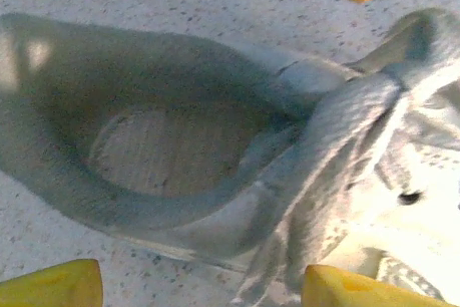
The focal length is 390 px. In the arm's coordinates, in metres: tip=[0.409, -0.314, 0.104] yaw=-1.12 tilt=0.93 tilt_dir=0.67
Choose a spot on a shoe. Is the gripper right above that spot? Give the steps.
Shoe: at (255, 161)
Spot straight below the gripper: (260, 302)
Error right in the picture ~ 0.016 m
Error up in the picture ~ 0.027 m
Picture right, in the arm's axes = (cos(yaw), sin(yaw)) = (cos(-1.12), sin(-1.12)) = (0.436, -0.900)
Picture up, in the arm's axes = (-sin(yaw), cos(yaw)) = (0.900, 0.436)
Move = error right * picture right + error up * picture up = 0.016 * (0.436, -0.900) + 0.027 * (0.900, 0.436) = (0.031, -0.003) m
New position = tip + move = (0.409, -0.314) + (0.031, -0.003) = (0.440, -0.317) m
Distance to move = sqrt(0.031**2 + (-0.003)**2) = 0.031 m
Lined up (within 0.02 m)? 0.031 >= 0.02, so no
